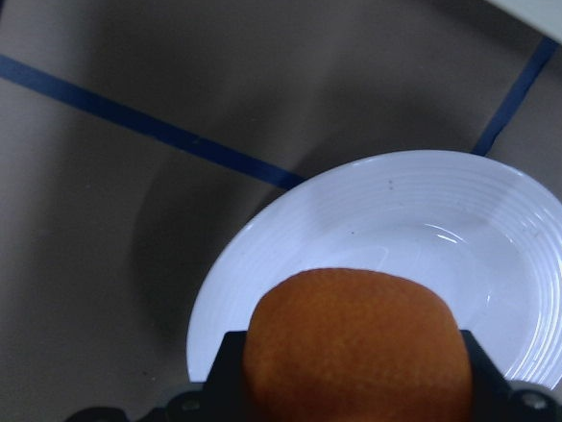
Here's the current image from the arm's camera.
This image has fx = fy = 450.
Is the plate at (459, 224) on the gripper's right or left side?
right

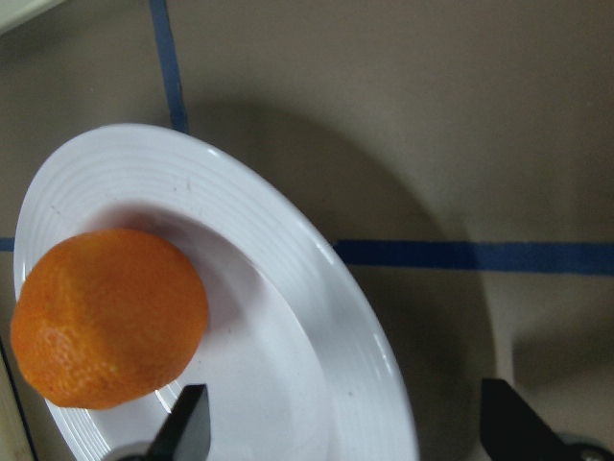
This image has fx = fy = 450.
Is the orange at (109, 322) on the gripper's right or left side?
left

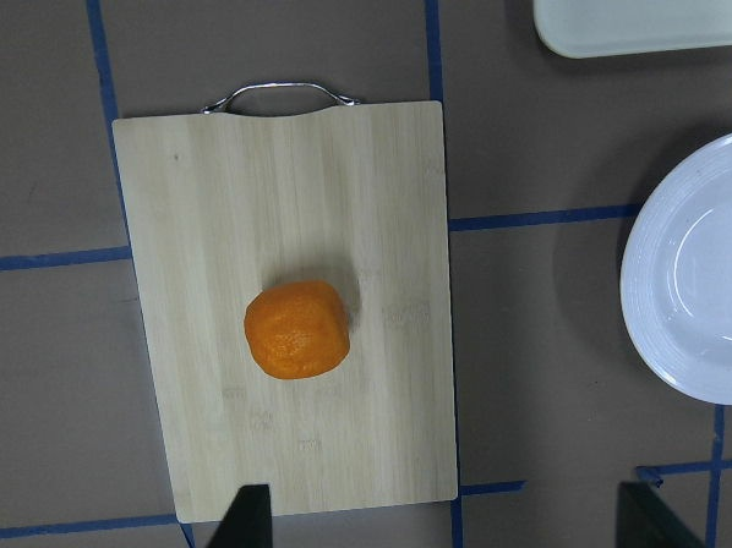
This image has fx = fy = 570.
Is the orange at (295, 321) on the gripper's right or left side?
left

